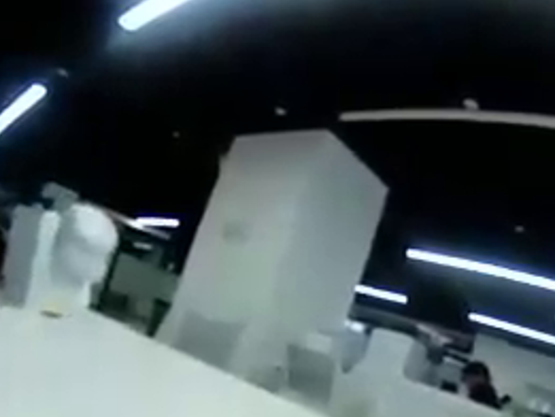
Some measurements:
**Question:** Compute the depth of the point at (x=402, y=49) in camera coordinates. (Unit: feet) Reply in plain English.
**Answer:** Close to 8.3 ft.

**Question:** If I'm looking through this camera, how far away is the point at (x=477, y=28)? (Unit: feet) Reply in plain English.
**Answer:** 7.1 ft, roughly.

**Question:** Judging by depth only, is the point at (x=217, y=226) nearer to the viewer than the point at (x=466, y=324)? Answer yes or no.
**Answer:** Yes.

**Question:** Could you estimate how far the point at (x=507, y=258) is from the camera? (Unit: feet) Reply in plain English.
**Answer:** It's 13.2 ft away.

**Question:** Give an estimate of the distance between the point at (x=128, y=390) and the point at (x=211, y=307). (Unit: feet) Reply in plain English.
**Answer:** ~8.6 ft

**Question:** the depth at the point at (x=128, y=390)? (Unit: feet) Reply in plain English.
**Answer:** Somewhere near 1.9 ft.

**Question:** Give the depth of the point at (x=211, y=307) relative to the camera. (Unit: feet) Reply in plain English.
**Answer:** 10.3 ft.

